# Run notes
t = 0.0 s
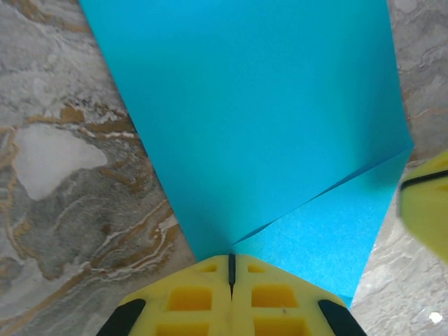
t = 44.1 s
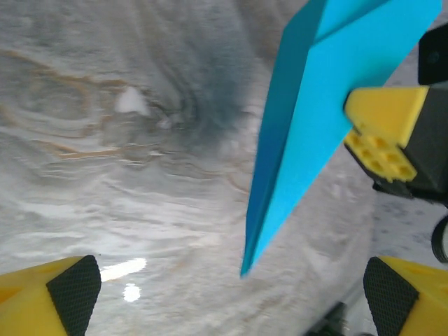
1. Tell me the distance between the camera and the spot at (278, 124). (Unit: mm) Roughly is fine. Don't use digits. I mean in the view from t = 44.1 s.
One hundred sixty-one millimetres
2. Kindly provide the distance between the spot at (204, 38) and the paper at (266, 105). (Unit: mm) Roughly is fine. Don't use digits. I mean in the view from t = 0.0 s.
Twenty-seven millimetres
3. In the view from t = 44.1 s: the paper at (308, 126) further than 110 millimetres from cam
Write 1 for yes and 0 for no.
1
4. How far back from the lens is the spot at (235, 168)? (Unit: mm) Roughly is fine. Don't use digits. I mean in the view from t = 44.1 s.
Two hundred fifty-seven millimetres
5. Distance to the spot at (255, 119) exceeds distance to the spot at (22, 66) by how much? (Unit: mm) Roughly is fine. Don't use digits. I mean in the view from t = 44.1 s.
One hundred thirty-nine millimetres
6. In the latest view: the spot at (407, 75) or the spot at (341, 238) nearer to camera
The spot at (341, 238)
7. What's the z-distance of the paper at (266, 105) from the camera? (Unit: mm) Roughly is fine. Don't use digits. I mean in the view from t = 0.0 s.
Eighty-eight millimetres
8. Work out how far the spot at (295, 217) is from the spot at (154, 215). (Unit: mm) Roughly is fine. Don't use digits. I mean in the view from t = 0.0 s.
Fifty millimetres
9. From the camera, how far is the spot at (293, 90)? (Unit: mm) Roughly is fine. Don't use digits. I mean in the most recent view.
One hundred fifty-five millimetres
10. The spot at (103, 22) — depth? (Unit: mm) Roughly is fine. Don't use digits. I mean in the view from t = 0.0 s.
Sixty-nine millimetres
